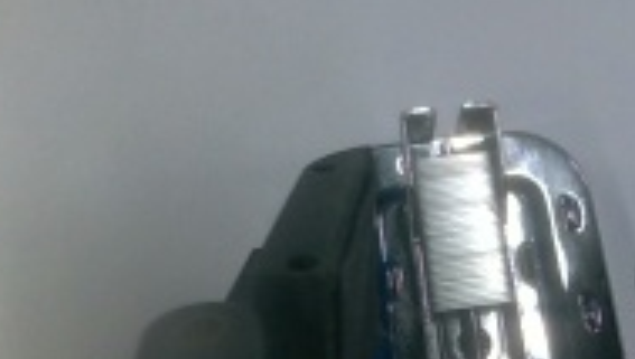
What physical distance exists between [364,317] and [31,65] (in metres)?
0.110

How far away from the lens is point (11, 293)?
151 millimetres

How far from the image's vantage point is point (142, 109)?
0.160 m

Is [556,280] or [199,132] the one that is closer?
[556,280]

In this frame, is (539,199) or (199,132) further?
(199,132)

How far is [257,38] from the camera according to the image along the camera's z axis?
0.162 m

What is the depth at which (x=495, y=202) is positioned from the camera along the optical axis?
0.369 feet

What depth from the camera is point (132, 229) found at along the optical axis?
0.498 feet

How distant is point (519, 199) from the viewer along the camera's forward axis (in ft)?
0.401

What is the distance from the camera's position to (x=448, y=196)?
0.370 feet

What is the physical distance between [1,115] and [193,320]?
105mm

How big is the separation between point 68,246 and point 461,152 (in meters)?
0.083

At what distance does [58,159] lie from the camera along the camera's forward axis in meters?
0.159

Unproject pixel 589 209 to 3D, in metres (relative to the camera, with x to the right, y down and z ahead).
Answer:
(0.049, 0.006, 0.126)

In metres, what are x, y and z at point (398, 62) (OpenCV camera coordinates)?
(0.018, -0.025, 0.156)

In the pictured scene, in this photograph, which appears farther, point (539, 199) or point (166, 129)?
point (166, 129)

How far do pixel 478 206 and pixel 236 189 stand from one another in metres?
0.057
